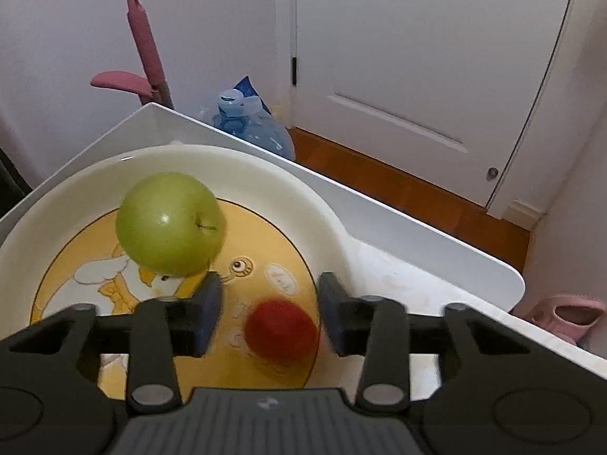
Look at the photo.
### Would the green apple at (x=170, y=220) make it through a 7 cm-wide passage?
yep

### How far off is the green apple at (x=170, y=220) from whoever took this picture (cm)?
18.0 cm

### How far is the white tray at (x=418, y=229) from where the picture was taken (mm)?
195 mm

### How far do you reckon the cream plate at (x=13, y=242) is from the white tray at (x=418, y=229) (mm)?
226 mm

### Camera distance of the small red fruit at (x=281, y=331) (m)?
0.167 m

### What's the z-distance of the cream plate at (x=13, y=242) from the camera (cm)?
19.1 cm

